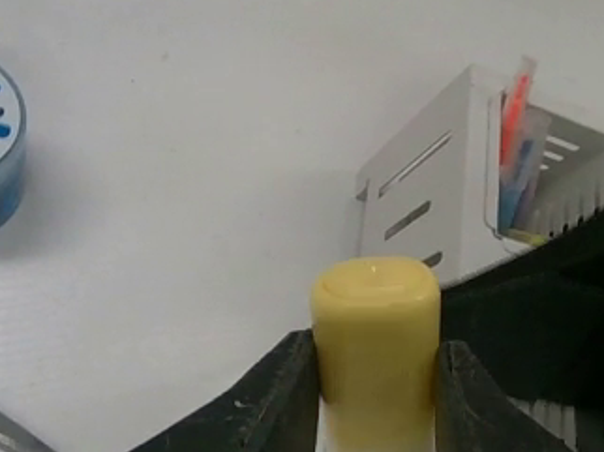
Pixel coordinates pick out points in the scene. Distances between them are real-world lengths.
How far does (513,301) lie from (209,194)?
0.25 m

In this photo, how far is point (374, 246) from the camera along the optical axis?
39.5 cm

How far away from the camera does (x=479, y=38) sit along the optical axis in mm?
527

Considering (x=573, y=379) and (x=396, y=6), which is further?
(x=396, y=6)

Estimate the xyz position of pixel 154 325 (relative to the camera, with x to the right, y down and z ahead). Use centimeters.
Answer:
(-7.3, 5.0, 37.9)

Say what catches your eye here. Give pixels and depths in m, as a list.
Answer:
- yellow pen (372, 317): 0.125 m

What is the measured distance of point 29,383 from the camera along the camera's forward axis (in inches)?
13.80

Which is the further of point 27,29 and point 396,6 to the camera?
point 396,6

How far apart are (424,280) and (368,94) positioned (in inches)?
14.19

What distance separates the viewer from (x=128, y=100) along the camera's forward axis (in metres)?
0.42

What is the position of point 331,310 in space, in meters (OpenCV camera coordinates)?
(0.005, 0.015, 0.127)

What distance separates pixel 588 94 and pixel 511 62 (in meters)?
0.07

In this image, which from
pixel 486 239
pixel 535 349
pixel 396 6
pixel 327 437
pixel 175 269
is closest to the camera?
pixel 327 437

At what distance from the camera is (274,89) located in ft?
1.48

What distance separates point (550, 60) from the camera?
0.55 meters

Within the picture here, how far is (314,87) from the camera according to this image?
46.2cm

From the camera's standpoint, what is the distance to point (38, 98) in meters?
0.40

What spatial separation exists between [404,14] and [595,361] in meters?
0.37
